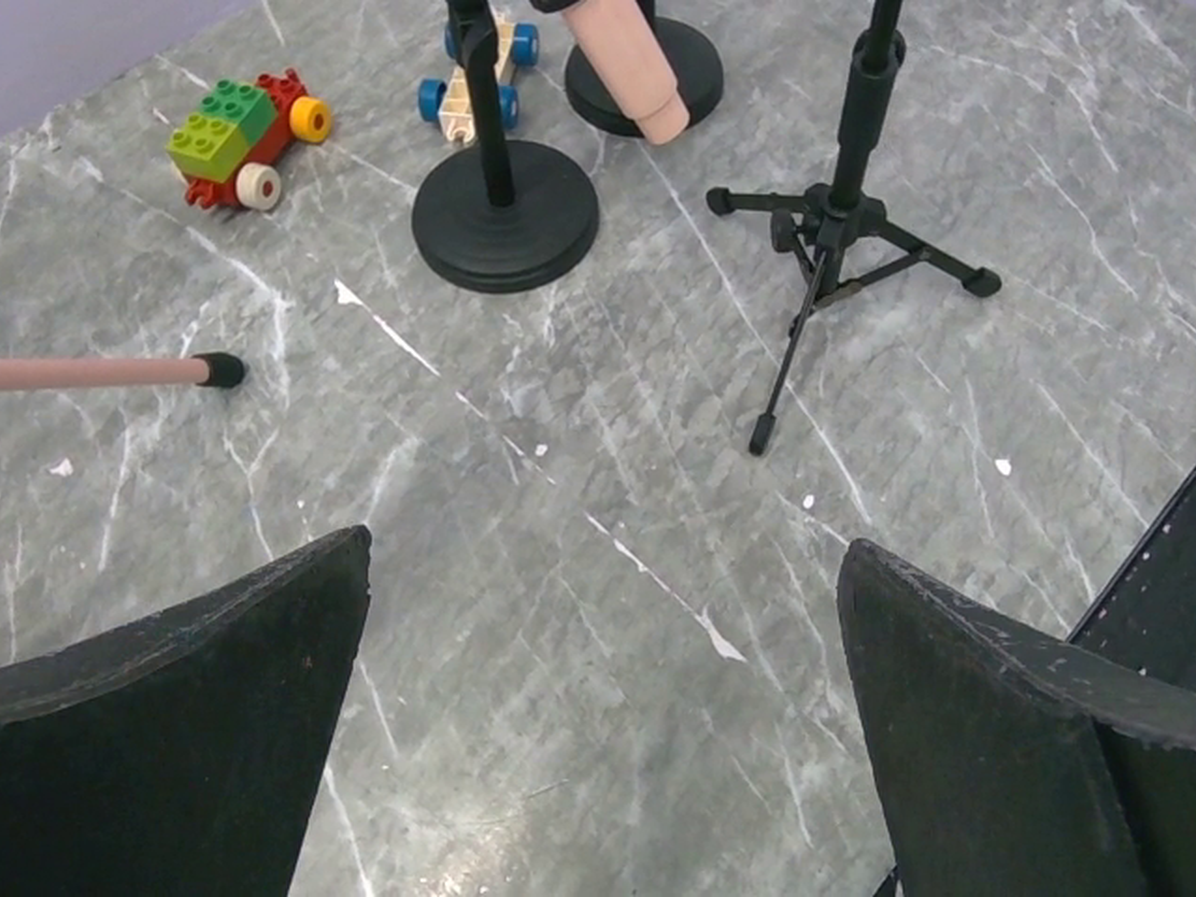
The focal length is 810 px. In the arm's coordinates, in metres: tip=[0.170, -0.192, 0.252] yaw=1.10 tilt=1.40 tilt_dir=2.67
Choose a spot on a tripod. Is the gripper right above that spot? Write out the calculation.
Tripod: at (821, 219)
Spot straight below the gripper: (622, 757)
Gap right in the picture ≈ 0.096 m
Gap up in the picture ≈ 0.241 m
Picture right, in the arm's axes = (cos(yaw), sin(yaw)) = (cos(1.10), sin(1.10)) = (0.454, 0.891)
Picture up, in the arm's axes = (-sin(yaw), cos(yaw)) = (-0.891, 0.454)
Move = gap right × picture right + gap up × picture up = 0.096 × (0.454, 0.891) + 0.241 × (-0.891, 0.454) = (-0.171, 0.195) m
Goal = tip + move = (0.170, -0.192) + (-0.171, 0.195) = (-0.001, 0.003) m
Length of the move = √((-0.171)² + 0.195²) = 0.259 m
Lined up (within 0.02 m)? 0.259 ≥ 0.02, so no
